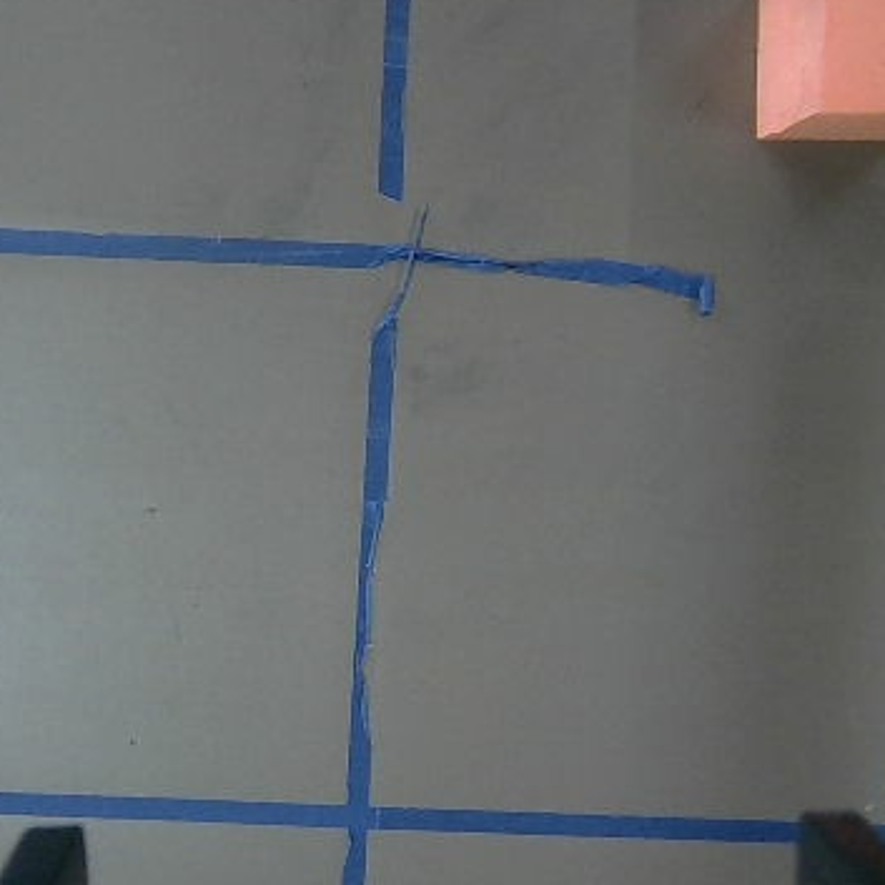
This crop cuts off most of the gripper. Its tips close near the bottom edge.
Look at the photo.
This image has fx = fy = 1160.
Q1. move needed by the fingertips to reach the orange block at 863,58, gripper frame
Measure in inches.
A1. right by 6.7 / up by 6.4 / forward by 10.8

